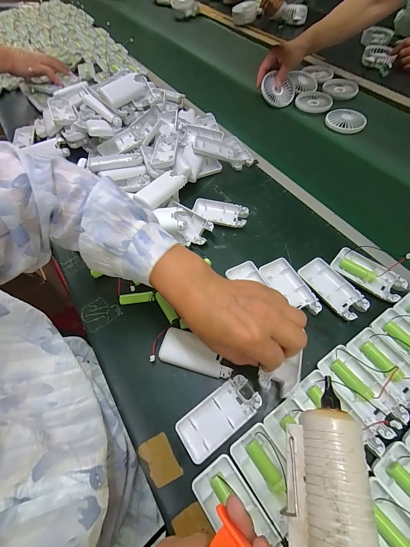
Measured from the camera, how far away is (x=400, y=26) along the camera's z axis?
871mm

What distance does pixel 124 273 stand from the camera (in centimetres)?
27.8

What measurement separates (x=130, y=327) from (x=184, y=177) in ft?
0.85

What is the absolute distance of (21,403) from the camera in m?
0.21

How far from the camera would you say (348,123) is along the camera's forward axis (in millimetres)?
583

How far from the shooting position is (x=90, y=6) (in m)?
1.14

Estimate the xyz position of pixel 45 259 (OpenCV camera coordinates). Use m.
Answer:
(-0.192, -0.016, 0.307)

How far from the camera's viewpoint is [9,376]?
0.21 metres

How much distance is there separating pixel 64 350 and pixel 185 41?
3.533ft

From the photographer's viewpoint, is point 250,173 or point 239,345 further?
point 250,173

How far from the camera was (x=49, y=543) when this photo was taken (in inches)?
6.24

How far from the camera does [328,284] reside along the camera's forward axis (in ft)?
1.21

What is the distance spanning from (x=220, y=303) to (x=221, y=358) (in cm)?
10.0

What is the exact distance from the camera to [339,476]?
151mm

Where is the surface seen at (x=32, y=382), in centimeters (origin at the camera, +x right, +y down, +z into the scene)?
(-15.0, 9.4, 22.2)

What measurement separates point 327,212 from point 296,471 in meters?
0.40

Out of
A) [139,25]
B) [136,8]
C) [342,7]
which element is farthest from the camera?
[136,8]

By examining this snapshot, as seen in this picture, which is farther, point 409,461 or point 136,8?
point 136,8

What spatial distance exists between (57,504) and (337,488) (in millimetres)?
182

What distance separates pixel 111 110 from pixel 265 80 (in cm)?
41.1

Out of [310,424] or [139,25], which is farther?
[139,25]

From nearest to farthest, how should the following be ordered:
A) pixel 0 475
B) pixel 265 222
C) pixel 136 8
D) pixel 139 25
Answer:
pixel 0 475 < pixel 265 222 < pixel 139 25 < pixel 136 8

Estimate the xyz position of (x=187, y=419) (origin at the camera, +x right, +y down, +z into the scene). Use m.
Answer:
(-0.020, 0.167, 0.292)
